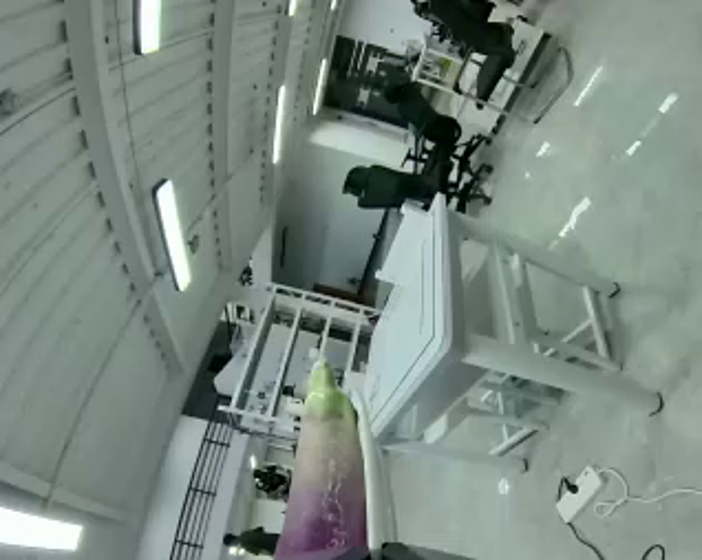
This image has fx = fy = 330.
Prompt: Estimate the real-world distance between the spot at (193, 539) and the spot at (594, 259).
Response: Straight line: 349 centimeters.

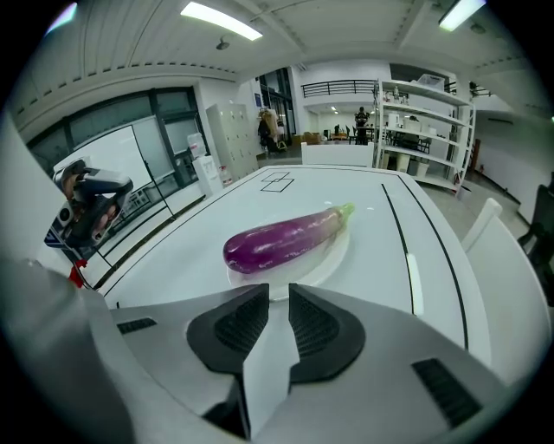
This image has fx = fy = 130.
Prompt: Estimate the real-world distance between the spot at (269, 146) and the spot at (207, 265).
Response: Straight line: 390 centimeters.

